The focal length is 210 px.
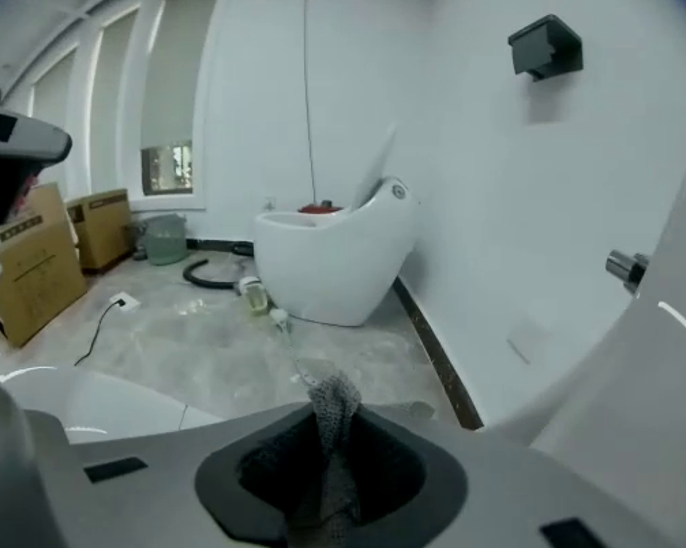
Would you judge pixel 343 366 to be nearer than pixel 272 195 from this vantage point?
Yes

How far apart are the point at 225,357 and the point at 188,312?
1.243 ft

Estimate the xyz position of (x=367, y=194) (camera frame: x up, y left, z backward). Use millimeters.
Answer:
(273, -84, -694)

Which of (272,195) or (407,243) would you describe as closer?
(407,243)

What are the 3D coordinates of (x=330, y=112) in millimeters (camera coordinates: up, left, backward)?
(1124, 77, -1274)

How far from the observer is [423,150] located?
45.25 inches

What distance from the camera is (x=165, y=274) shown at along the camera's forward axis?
44.13 inches

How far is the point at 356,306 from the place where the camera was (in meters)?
0.841

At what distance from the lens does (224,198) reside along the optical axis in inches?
58.29

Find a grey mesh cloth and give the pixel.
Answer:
(334,420)

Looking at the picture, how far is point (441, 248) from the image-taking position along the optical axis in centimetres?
89.1

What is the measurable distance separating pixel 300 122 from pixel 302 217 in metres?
0.820

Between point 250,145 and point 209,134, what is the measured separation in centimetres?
36.3

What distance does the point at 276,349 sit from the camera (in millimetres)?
726

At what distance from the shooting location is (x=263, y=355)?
2.268 ft

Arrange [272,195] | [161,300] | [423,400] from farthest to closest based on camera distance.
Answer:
[272,195]
[161,300]
[423,400]

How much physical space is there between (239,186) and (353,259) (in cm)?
126.8

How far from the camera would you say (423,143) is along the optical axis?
115.0 cm
